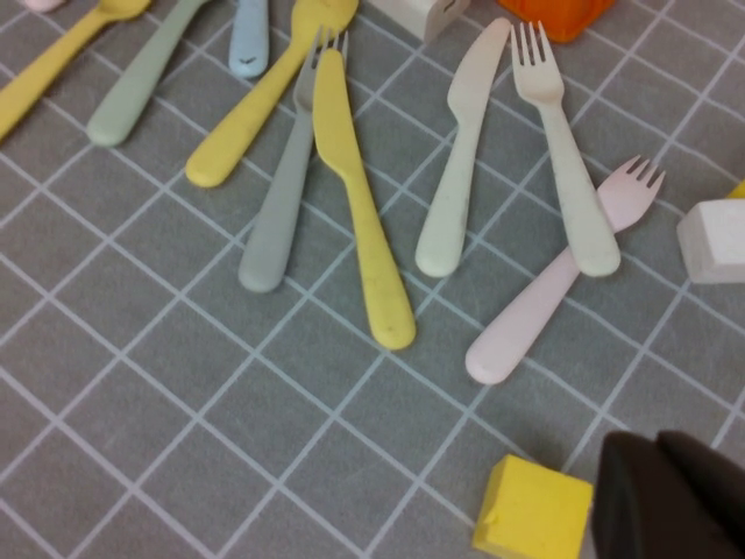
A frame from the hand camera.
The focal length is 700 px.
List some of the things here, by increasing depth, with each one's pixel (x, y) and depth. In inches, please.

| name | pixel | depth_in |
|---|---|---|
| yellow block | [531, 510] | 10.7 |
| yellow knife | [390, 315] | 12.9 |
| white block | [711, 238] | 13.1 |
| white fork | [262, 267] | 13.3 |
| white knife | [439, 247] | 13.6 |
| pink fork | [628, 192] | 14.1 |
| yellow spoon | [220, 151] | 14.3 |
| green plastic utensil | [118, 113] | 14.6 |
| yellow spoon | [22, 92] | 14.7 |
| white fork | [538, 80] | 15.4 |

